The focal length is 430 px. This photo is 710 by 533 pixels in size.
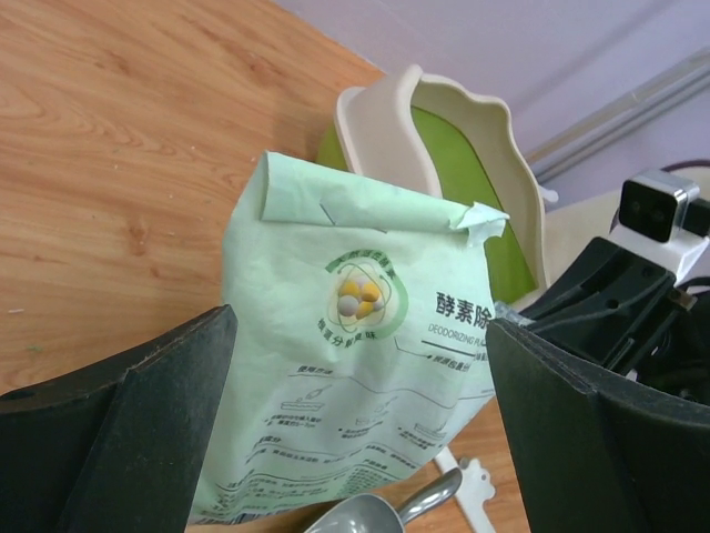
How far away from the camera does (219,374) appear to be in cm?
13.8

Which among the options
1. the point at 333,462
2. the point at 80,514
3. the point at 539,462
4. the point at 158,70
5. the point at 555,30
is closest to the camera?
the point at 80,514

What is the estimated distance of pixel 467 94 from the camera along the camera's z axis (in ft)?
1.727

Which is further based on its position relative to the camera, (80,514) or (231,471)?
(231,471)

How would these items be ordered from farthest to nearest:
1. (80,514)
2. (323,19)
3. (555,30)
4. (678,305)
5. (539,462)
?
1. (555,30)
2. (323,19)
3. (678,305)
4. (539,462)
5. (80,514)

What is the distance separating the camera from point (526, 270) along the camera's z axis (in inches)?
23.11

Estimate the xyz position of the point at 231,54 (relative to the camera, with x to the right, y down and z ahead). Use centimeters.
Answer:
(-15.3, -25.3, 50.5)

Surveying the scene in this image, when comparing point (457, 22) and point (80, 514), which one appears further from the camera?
point (457, 22)

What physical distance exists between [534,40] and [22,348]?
785mm

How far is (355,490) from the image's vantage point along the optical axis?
282mm

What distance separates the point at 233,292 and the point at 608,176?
963mm

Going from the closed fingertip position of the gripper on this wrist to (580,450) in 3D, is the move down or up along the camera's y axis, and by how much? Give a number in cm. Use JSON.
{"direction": "down", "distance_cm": 1.7}

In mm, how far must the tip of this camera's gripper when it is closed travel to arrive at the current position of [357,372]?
61

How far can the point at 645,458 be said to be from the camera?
66 millimetres

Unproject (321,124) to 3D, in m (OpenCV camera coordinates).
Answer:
(-0.053, -0.188, 0.559)

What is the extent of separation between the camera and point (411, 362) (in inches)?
8.16

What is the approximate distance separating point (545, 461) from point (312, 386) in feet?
0.383

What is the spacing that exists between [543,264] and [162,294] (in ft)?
1.456

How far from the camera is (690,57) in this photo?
0.746 meters

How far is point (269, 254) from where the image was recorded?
0.536 feet

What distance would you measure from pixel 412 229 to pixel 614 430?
12.4 centimetres

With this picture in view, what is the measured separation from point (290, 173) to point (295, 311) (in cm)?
5.5

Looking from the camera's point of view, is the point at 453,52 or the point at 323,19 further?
the point at 453,52

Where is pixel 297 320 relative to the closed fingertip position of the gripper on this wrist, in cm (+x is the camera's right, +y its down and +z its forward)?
(-2.5, 0.1, 2.5)

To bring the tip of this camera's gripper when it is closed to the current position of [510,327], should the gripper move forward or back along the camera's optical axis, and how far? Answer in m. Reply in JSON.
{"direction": "back", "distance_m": 0.018}

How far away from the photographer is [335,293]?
18.0 cm

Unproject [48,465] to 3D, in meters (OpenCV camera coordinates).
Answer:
(-0.046, 0.029, 0.063)
